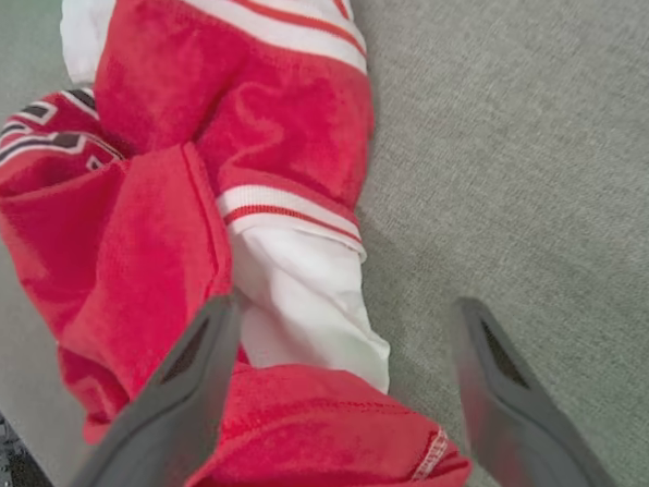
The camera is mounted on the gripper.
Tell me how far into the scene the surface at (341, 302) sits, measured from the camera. 163 mm
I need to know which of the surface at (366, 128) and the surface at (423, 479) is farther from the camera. the surface at (366, 128)
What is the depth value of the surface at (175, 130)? 194 mm
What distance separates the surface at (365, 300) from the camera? 188 mm
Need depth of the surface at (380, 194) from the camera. 192 mm
